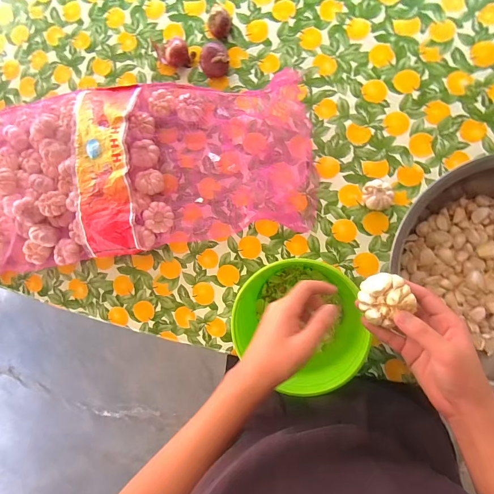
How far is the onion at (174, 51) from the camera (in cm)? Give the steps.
Edge pixels: (154, 50), (189, 50)
Real size ≈ 7.3 cm
Apparent size = 189 - 154 = 35 px
Focal length ≈ 320 px
Depth = focal length · real size / apparent size = 320 · 7.3 / 35 = 66.7 cm
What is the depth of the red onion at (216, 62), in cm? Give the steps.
Edge pixels: (214, 41), (214, 78)
Real size ≈ 7.8 cm
Apparent size = 78 - 41 = 37 px
Depth = focal length · real size / apparent size = 320 · 7.8 / 37 = 67.5 cm
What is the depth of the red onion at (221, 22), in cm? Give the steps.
Edge pixels: (219, 7), (219, 40)
Real size ≈ 6.9 cm
Apparent size = 40 - 7 = 33 px
Depth = focal length · real size / apparent size = 320 · 6.9 / 33 = 66.9 cm
